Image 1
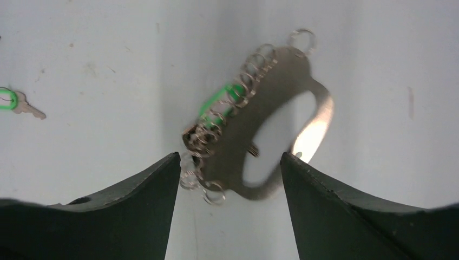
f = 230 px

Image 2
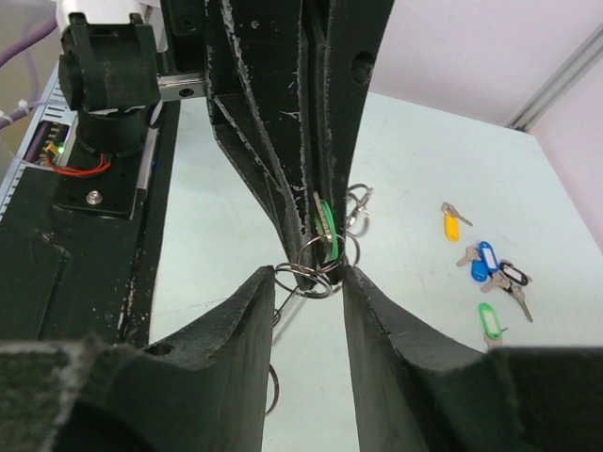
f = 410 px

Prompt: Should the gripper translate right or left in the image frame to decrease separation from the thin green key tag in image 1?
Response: left

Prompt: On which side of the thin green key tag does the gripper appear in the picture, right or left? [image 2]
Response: left

